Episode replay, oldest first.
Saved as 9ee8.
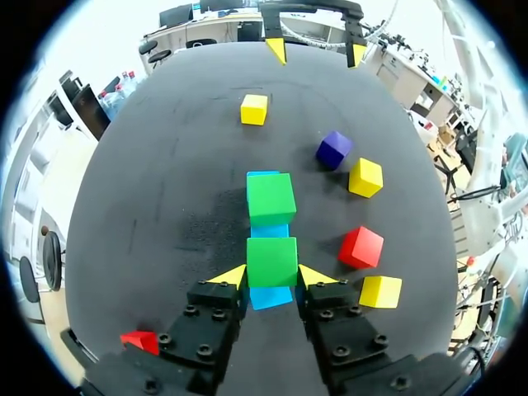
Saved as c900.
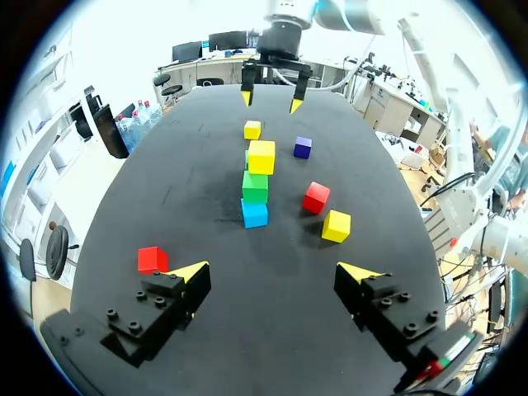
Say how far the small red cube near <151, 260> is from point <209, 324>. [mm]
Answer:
That's roughly 102 millimetres.
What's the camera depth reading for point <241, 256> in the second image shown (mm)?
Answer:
Roughly 210 millimetres from the viewpoint.
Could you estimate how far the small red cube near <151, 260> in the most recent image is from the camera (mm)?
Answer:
Maybe 163 millimetres.
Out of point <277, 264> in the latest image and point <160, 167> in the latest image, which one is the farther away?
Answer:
Point <160, 167> in the latest image sits farther back.
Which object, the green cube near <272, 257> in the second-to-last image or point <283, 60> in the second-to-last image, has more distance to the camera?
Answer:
Point <283, 60> in the second-to-last image is the more distant one.
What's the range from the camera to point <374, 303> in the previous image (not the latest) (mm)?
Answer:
It's roughly 118 millimetres from the lens.
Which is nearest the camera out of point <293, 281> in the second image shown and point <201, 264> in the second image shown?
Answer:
The nearer one is point <201, 264> in the second image shown.
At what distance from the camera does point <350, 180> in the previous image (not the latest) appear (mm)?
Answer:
192 millimetres.
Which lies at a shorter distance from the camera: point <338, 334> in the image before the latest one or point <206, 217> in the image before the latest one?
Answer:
Point <338, 334> in the image before the latest one is the nearer one.
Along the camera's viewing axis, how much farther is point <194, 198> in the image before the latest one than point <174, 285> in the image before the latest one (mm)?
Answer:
Roughly 37 millimetres.
